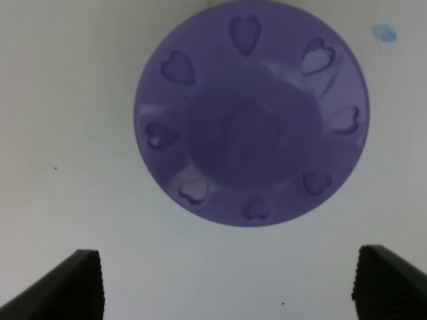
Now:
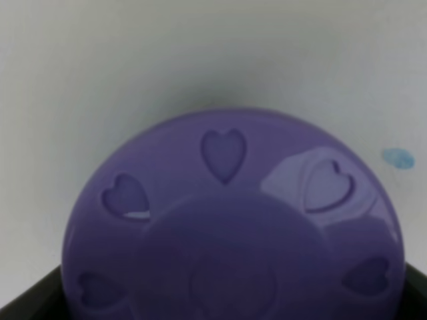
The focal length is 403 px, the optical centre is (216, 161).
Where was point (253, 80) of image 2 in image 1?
out of view
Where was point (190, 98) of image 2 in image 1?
out of view
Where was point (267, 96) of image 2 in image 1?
out of view
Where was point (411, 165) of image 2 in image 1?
[394, 38]
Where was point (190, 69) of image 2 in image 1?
out of view
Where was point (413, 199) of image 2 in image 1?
[393, 68]
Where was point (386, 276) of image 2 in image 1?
on the gripper
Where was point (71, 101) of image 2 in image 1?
out of view
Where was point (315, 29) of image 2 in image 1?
out of view
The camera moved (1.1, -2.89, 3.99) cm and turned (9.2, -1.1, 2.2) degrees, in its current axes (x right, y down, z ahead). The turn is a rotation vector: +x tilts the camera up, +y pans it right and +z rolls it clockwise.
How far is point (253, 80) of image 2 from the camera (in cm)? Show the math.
In image 1: out of view, so can't triangulate
Depth: about 13.5 cm
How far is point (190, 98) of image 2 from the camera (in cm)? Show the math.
In image 1: out of view, so can't triangulate
Depth: about 13.7 cm
